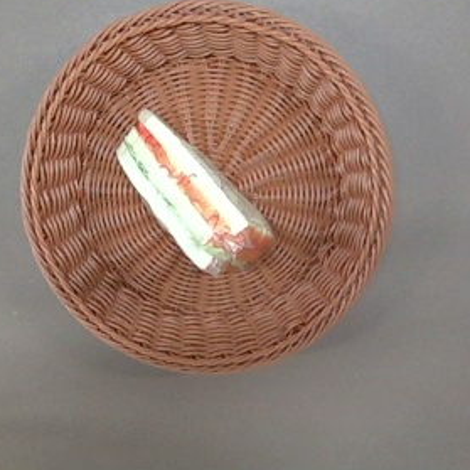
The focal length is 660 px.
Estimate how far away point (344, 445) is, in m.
0.630
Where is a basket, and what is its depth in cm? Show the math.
Location: (81, 241)
Endpoints: (32, 249), (381, 124)
Size in the image = sqrt((381 - 32)^2 + (249 - 124)^2) = 371 px
Real size: about 29.2 cm
Depth = focal length * real size / size in the image = 660 * 29.2 / 371 = 51.9 cm
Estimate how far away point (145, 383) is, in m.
0.615
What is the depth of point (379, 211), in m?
0.515
